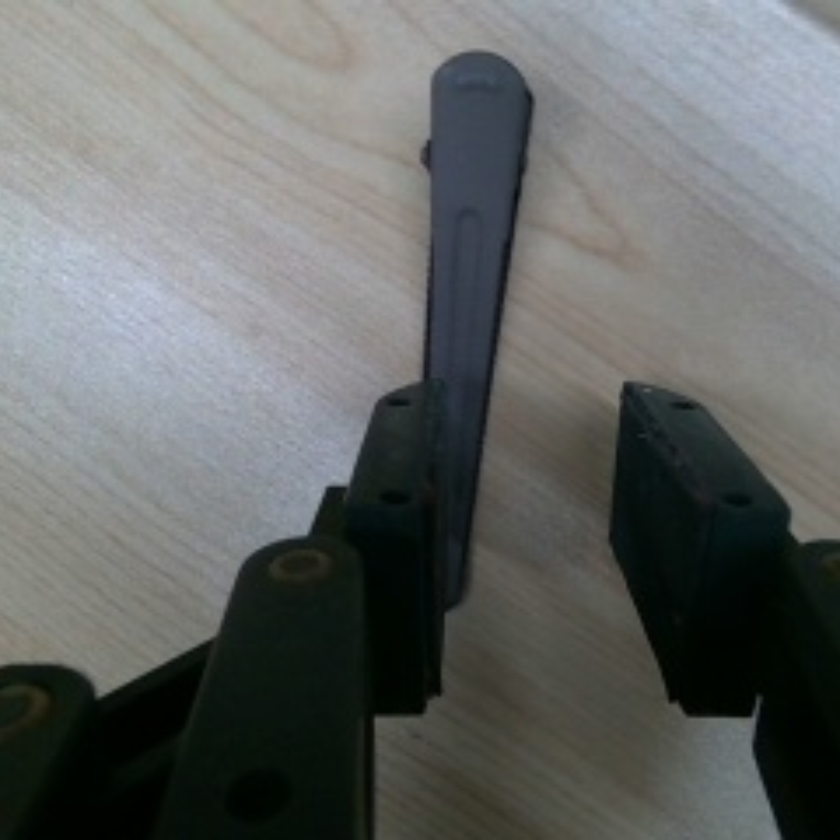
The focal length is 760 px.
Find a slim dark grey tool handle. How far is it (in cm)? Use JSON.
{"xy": [481, 96], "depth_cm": 9.6}
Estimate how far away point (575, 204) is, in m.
0.109
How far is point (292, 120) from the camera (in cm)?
11.0
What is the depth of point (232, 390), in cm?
11.7
